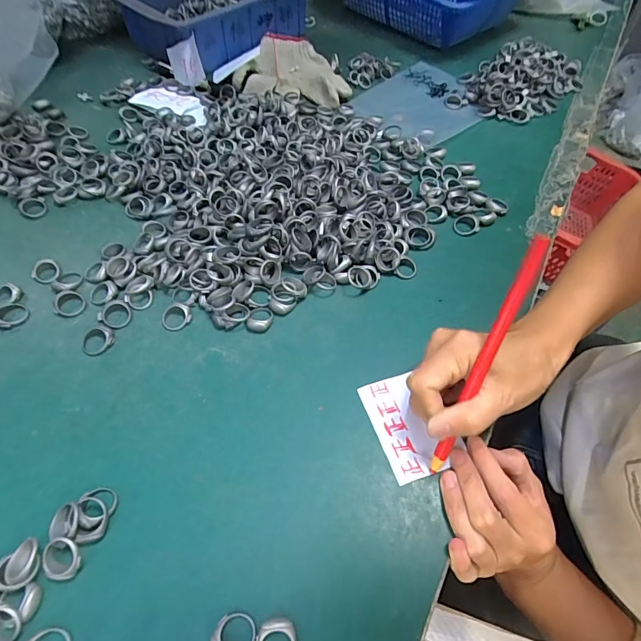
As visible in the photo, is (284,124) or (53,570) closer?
(53,570)

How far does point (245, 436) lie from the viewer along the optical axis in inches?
11.44

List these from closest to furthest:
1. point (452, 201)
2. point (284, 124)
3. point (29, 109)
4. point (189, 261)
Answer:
point (189, 261), point (452, 201), point (284, 124), point (29, 109)

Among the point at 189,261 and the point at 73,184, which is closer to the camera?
the point at 189,261

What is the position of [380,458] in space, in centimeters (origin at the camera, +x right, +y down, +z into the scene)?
(4.1, 9.4, 28.3)

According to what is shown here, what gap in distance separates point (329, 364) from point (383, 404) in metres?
0.051

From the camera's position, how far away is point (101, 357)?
12.92 inches

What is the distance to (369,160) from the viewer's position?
0.462m

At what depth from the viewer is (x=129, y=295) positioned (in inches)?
14.11

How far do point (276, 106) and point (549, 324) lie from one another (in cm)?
41.1

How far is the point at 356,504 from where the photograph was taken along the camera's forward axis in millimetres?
267

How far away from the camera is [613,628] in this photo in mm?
280

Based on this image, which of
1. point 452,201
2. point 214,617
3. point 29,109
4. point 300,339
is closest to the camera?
point 214,617

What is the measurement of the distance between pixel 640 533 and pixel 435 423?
0.142 m

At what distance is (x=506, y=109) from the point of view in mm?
529

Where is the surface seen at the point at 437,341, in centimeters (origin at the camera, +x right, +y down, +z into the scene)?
(7.6, 1.3, 27.1)

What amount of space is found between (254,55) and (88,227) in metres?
0.358

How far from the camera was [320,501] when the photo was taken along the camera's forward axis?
26.8 centimetres

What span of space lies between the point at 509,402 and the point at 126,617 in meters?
0.252

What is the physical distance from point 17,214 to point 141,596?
38.0 centimetres

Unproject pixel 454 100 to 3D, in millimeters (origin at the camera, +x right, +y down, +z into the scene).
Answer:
(180, -296, 557)

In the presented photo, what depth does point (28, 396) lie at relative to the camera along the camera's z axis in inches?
12.24

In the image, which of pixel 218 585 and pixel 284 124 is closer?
pixel 218 585
